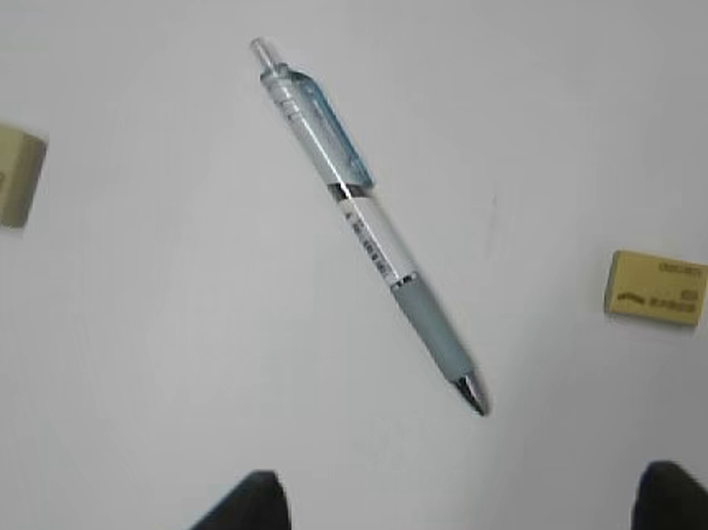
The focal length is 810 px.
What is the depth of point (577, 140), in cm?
28.3
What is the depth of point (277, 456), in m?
0.28
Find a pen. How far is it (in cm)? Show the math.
Location: (303, 107)
Opposite edges: (261, 38), (488, 406)
Size in pixels = √((488 − 261)² + (406 − 38)²) = 432 px
True size ≈ 14.7 cm
Depth = focal length × true size ÷ size in pixels = 810 × 14.7 ÷ 432 = 27.6 cm
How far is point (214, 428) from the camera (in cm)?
28.3
